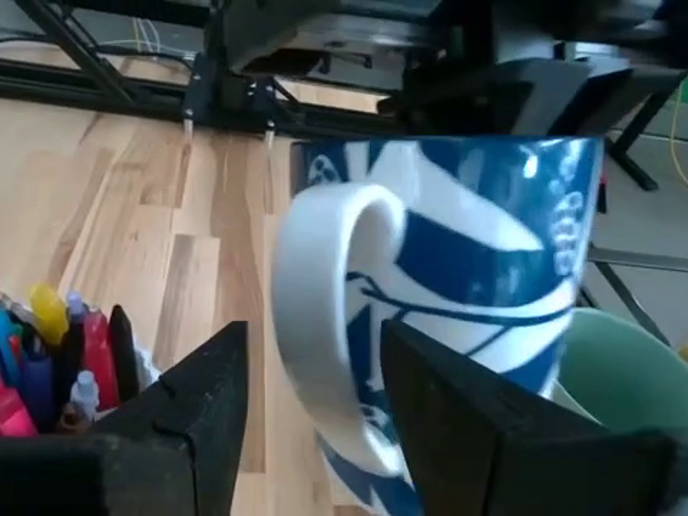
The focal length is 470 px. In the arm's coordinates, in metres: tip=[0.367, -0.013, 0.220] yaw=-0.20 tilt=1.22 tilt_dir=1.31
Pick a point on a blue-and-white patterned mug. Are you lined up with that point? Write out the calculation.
Blue-and-white patterned mug: pixel (436, 244)
Where the gripper would land if it went straight down: (320, 338)
Gap right in the picture ≈ 0.022 m
Gap up in the picture ≈ 0.012 m
Picture right, in the arm's axes = (cos(yaw), sin(yaw)) = (cos(-0.20), sin(-0.20)) = (0.980, -0.199)
Picture up, in the arm's axes = (-sin(yaw), cos(yaw)) = (0.199, 0.980)
Move = gap right × picture right + gap up × picture up = 0.022 × (0.980, -0.199) + 0.012 × (0.199, 0.980) = (0.024, 0.007) m
Goal = tip + move = (0.367, -0.013) + (0.024, 0.007) = (0.391, -0.006) m
Distance to move = √(0.024² + 0.007²) = 0.025 m
Lined up (within 0.02 m)? 0.025 ≥ 0.02, so no
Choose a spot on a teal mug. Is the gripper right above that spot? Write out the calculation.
Teal mug: pixel (628, 384)
Where the gripper would land if it went straight down: (320, 338)
Gap right in the picture ≈ 0.214 m
Gap up in the picture ≈ 0.084 m, ignoring height (the point only appears below the landing spot because of the viewpoint)
Picture right, in the arm's axes = (cos(yaw), sin(yaw)) = (cos(-0.20), sin(-0.20)) = (0.980, -0.199)
Picture up, in the arm's axes = (-sin(yaw), cos(yaw)) = (0.199, 0.980)
Move = gap right × picture right + gap up × picture up = 0.214 × (0.980, -0.199) + 0.084 × (0.199, 0.980) = (0.226, 0.040) m
Goal = tip + move = (0.367, -0.013) + (0.226, 0.040) = (0.593, 0.027) m
Distance to move = √(0.226² + 0.040²) = 0.230 m
Lined up (within 0.02 m)? 0.230 ≥ 0.02, so no
